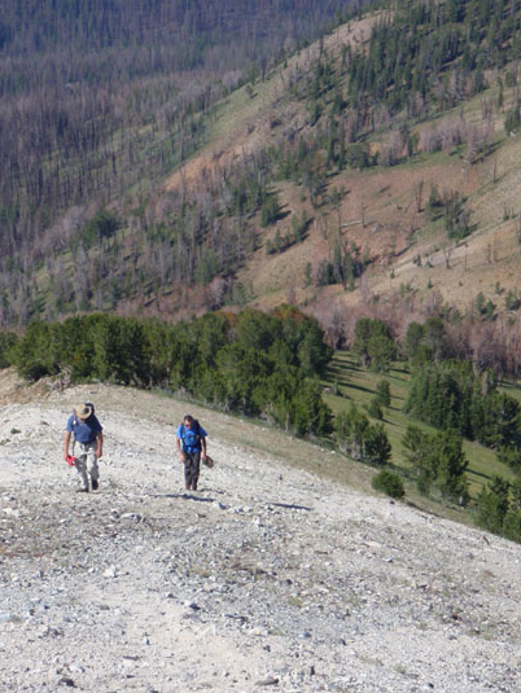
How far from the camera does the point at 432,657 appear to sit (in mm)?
14592

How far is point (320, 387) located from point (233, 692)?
62.7 m

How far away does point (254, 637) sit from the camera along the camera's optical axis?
1366 cm

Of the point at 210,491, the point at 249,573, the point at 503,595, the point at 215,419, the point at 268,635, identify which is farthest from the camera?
the point at 215,419

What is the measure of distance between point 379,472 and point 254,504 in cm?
1675

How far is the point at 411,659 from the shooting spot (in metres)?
14.3

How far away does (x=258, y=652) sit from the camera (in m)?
13.0

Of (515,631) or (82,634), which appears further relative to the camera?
(515,631)

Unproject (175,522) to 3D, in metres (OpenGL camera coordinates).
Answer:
(-1.86, -3.86, -20.27)

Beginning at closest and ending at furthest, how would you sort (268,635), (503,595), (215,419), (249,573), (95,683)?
(95,683) → (268,635) → (249,573) → (503,595) → (215,419)

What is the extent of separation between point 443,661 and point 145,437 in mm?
18629

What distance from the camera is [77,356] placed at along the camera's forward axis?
139ft

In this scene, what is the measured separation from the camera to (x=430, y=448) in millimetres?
54973

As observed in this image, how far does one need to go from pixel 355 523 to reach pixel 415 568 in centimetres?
342

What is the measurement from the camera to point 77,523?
1924cm

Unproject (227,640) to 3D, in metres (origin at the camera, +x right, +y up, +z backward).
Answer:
(-0.48, -4.23, -13.36)

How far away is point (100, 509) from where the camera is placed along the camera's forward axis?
68.1 ft

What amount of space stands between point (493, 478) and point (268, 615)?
47447 mm

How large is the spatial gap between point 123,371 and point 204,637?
32.0 m

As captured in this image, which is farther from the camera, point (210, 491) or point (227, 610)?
point (210, 491)

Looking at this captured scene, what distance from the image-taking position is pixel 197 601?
49.6ft

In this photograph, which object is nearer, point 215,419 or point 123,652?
point 123,652

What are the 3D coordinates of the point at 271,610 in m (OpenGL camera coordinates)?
(0.18, -4.38, -15.41)
